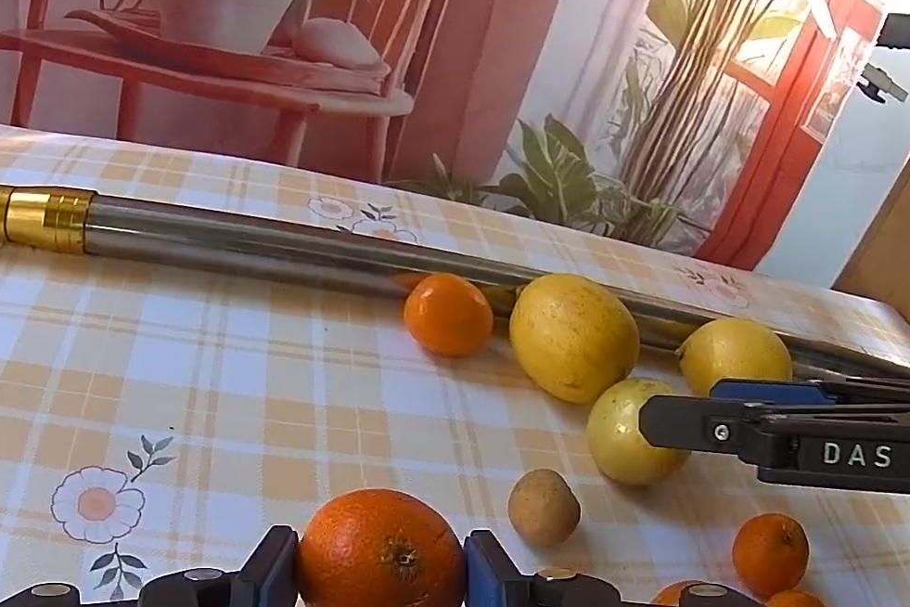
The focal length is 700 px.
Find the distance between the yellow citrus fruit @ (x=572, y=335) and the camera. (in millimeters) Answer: approximately 285mm
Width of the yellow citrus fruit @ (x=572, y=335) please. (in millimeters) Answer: approximately 57mm
